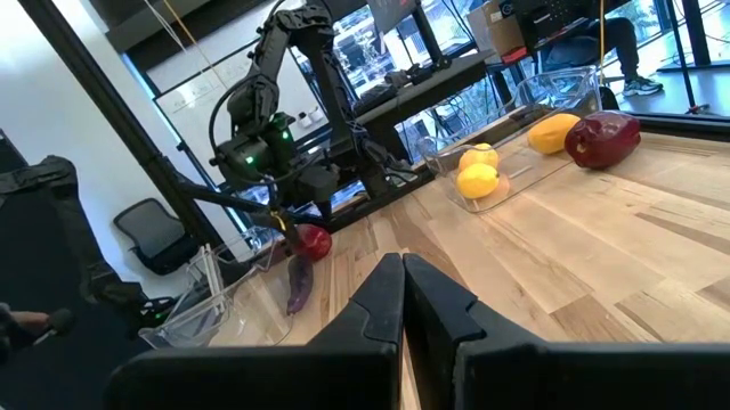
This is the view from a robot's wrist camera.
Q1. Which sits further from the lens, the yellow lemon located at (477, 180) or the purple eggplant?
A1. The purple eggplant

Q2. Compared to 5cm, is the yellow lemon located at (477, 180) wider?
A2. Yes

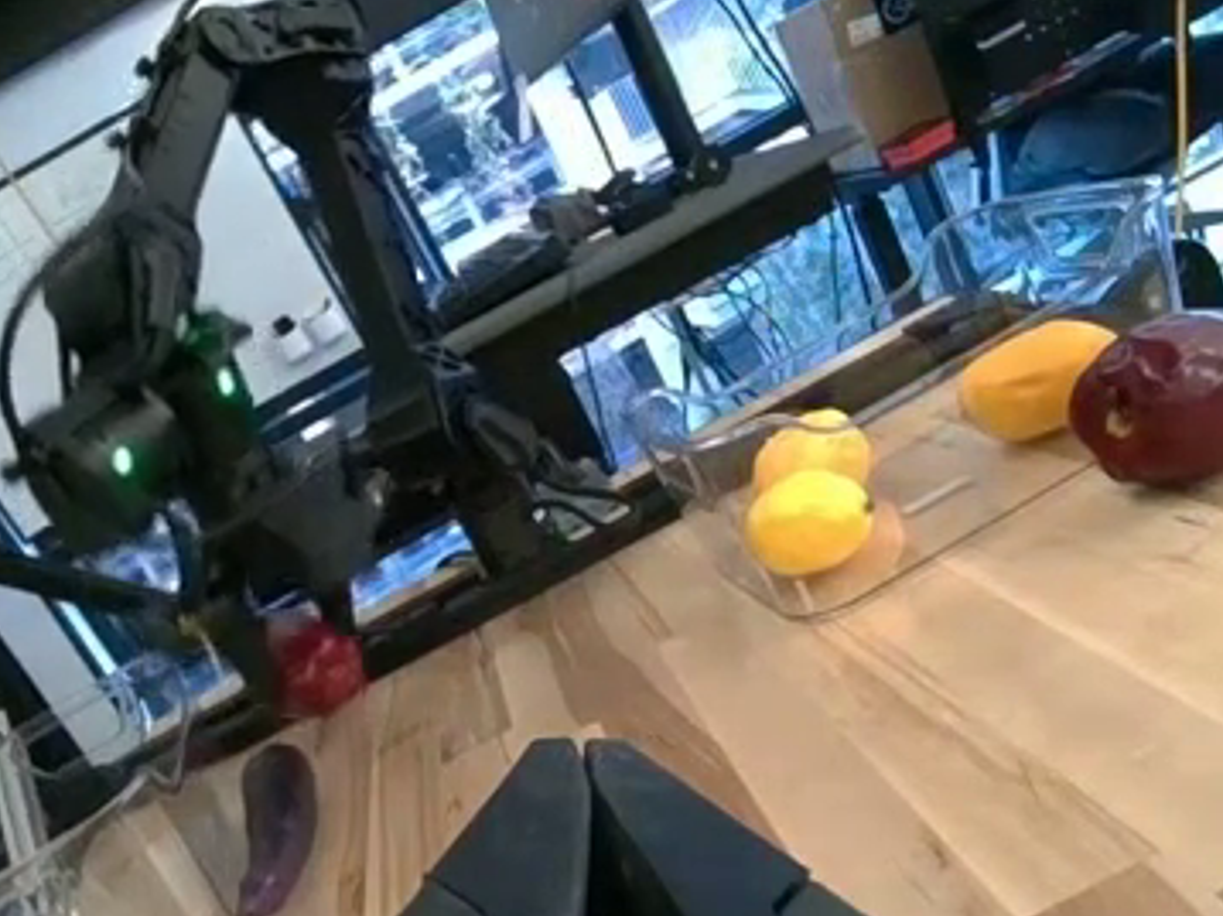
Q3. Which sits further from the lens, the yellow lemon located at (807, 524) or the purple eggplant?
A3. The purple eggplant

